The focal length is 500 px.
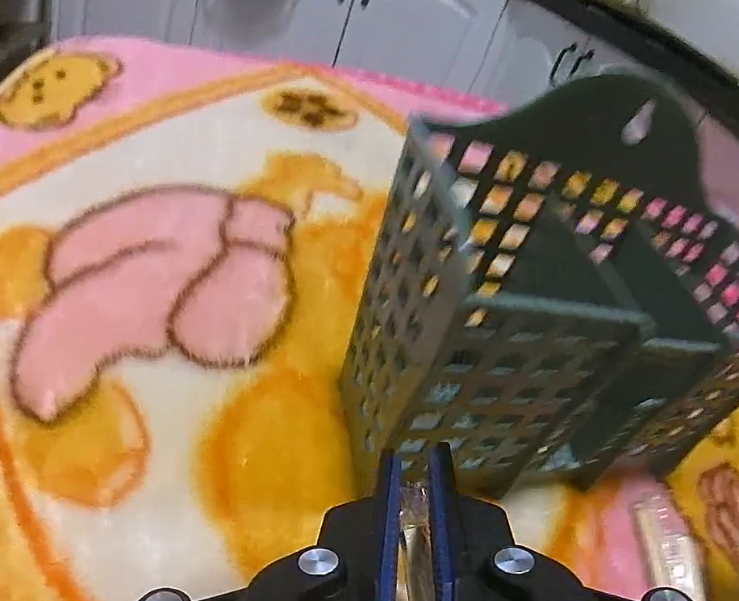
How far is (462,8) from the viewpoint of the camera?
1187 mm

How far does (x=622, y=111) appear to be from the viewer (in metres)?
0.154

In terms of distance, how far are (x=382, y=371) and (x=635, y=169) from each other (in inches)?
4.99

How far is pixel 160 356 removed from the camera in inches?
7.95

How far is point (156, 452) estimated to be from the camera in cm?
17.0

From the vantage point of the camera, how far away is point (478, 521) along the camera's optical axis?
3.33 inches

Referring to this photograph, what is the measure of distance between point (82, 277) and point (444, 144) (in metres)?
0.184

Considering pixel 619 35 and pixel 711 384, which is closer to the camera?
pixel 711 384

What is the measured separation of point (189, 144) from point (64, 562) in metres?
0.289

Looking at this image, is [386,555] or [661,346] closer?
[386,555]

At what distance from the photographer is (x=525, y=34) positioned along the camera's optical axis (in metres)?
1.102

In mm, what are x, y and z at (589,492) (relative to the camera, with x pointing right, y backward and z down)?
(102, -203, 88)

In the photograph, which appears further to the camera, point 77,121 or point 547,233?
point 77,121

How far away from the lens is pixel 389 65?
4.269 ft

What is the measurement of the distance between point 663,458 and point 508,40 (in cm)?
126.5

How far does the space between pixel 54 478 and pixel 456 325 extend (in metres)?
0.154

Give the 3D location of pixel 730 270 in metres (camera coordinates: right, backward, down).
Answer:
(0.172, -0.193, -0.019)

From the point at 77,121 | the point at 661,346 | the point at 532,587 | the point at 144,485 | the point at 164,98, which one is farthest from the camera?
the point at 164,98

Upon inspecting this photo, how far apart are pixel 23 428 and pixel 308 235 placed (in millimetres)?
186

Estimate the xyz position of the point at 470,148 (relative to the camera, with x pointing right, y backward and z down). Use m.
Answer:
(0.033, -0.161, -0.052)

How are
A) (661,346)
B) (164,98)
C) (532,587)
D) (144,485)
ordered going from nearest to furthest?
1. (532,587)
2. (661,346)
3. (144,485)
4. (164,98)

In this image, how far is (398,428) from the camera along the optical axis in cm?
14.7

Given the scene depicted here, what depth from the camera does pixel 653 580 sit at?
173mm
